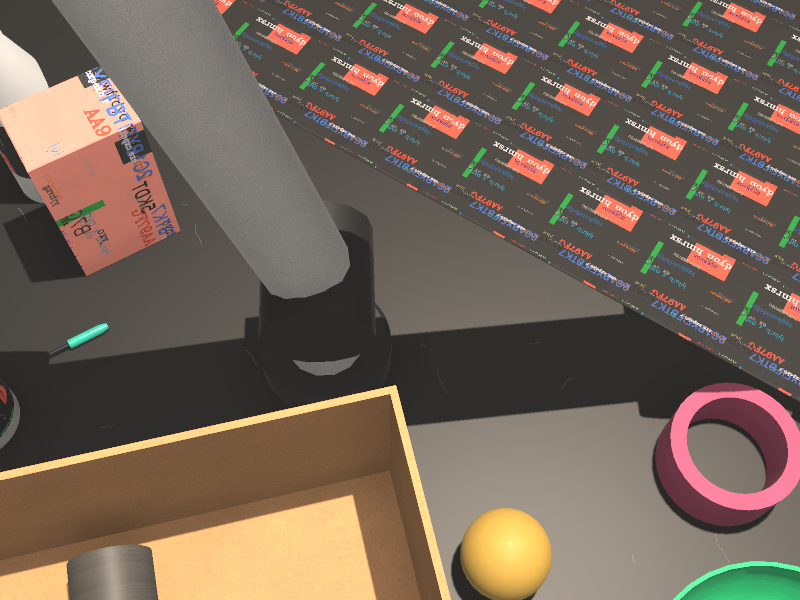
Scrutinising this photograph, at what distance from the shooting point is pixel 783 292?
67.81 inches

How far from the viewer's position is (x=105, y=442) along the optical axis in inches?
31.81

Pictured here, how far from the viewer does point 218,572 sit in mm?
761

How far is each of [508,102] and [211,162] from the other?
1429 mm

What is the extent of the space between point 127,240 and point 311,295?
0.856 feet

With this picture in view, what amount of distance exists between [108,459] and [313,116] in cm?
131.8

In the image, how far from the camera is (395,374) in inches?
32.95

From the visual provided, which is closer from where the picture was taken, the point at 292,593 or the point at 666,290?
the point at 292,593

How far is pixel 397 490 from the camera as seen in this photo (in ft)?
2.490

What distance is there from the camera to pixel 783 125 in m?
1.878

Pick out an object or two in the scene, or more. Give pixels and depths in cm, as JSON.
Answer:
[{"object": "ball", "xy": [506, 554], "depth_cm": 70.7}, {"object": "plug", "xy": [81, 338], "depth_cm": 84.0}]

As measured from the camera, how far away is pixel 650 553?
30.46 inches

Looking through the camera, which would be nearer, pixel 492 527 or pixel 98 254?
pixel 492 527

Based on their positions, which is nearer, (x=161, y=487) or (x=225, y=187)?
(x=225, y=187)

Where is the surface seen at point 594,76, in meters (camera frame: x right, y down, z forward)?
(0.370, -0.425, 1.924)

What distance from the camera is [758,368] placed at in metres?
1.659

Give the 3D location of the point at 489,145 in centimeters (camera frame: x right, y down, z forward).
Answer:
(16.4, -28.3, 185.0)

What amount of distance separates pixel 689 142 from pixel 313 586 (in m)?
1.350
